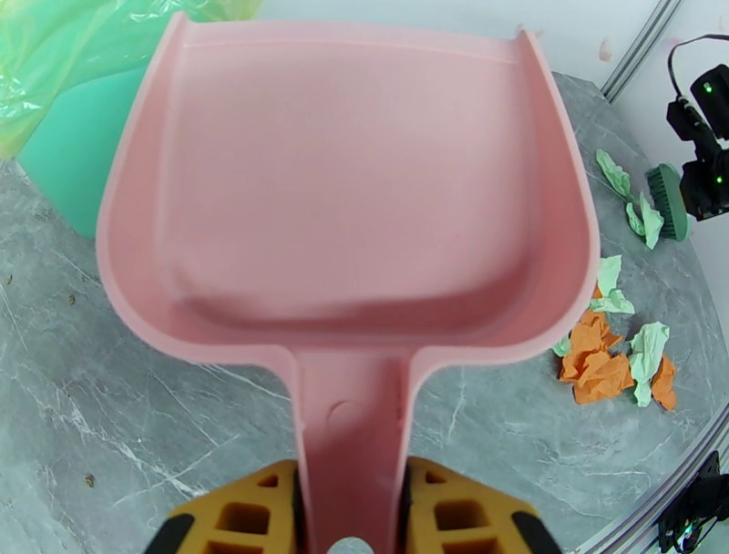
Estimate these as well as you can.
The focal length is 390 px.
Tell me the distance from the camera to the dustpan @ <347, 183>.
Maybe 0.115 metres.
quick q: pixel <399, 148> under 0.21 metres from the cam?
Yes
In the actual world, pixel <275, 440> is how far from the dustpan @ <347, 183>?
About 0.227 metres.
Estimate how far from the lens pixel <345, 300> is.
0.113 metres, roughly.
I want to know how far pixel <347, 292> is from the camera.
0.113 metres from the camera.
Depth of pixel <586, 66> from the viewer?
Around 0.580 metres.
Checking: how far is pixel <559, 457> from pixel <347, 292>?
Roughly 0.321 metres in a straight line.
